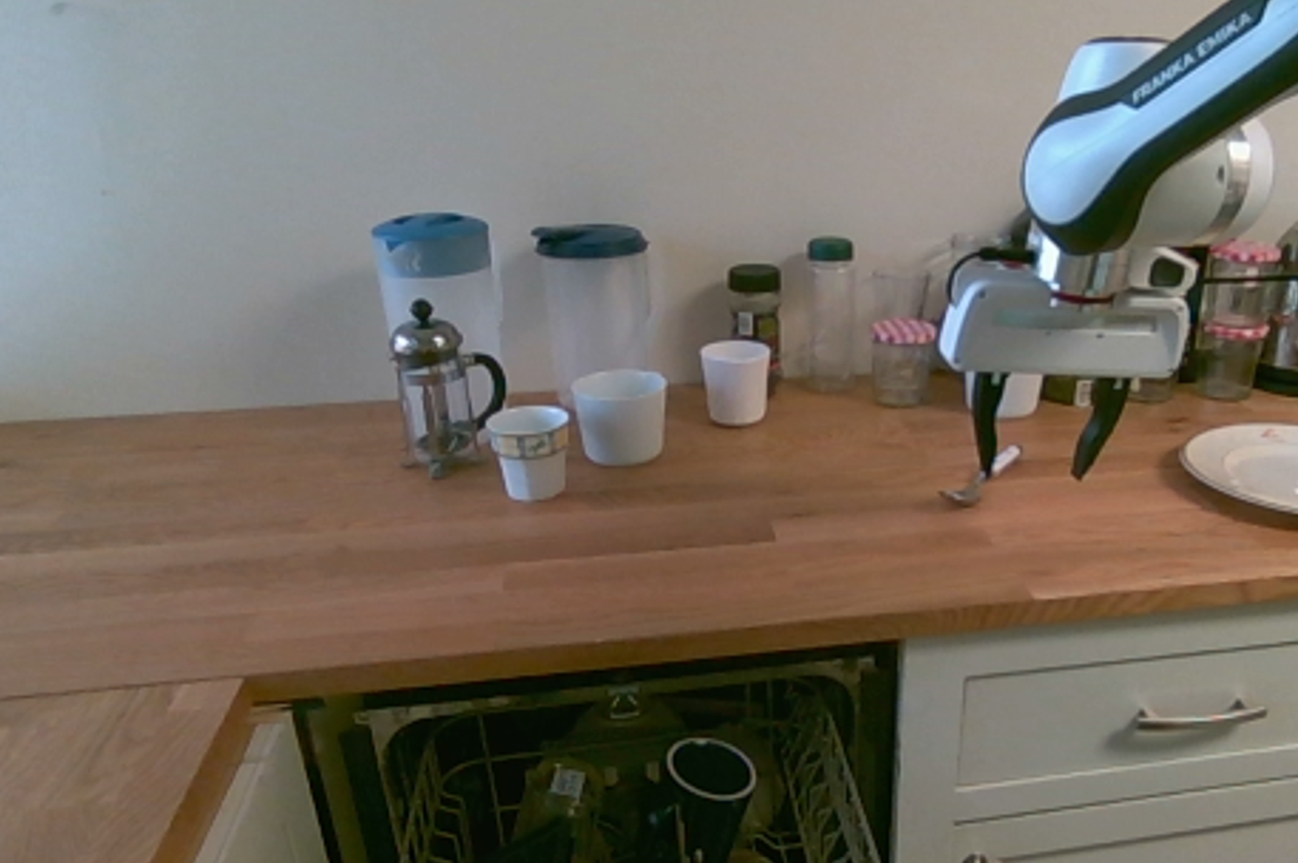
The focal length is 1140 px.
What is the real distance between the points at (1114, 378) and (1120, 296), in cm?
7.5
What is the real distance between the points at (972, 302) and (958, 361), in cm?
4.9
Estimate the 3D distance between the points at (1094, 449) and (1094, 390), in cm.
5.1
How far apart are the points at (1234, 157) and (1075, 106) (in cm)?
11.5
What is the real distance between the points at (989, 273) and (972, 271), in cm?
1.4
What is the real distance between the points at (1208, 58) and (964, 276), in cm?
27.5
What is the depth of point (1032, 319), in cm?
89.7
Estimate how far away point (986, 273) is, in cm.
88.6
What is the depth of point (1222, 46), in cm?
63.1
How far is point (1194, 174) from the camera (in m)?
0.728
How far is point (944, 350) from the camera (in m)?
0.901
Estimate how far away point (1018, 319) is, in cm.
89.5
